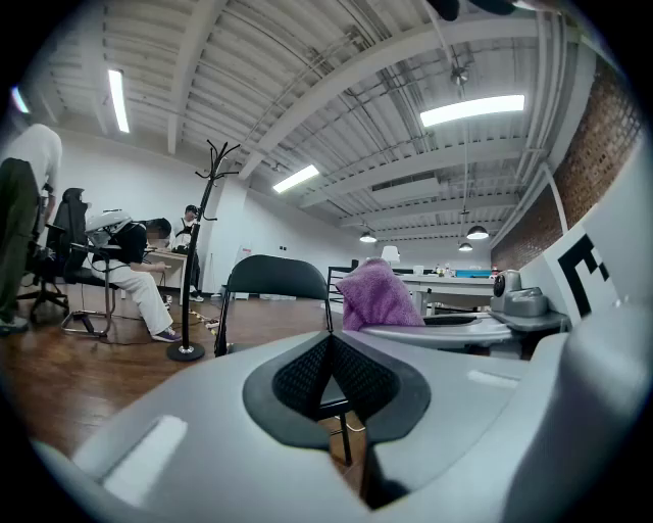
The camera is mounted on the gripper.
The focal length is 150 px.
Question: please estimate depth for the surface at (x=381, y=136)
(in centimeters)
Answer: 204.6 centimeters

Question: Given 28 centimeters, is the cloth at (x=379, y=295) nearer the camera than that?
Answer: yes

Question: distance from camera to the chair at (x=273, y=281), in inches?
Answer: 25.2 inches

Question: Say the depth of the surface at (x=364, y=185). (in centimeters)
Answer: 298.1 centimeters

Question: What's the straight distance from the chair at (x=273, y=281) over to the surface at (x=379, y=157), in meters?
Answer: 3.025 meters

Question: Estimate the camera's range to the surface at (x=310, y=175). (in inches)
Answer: 94.2 inches

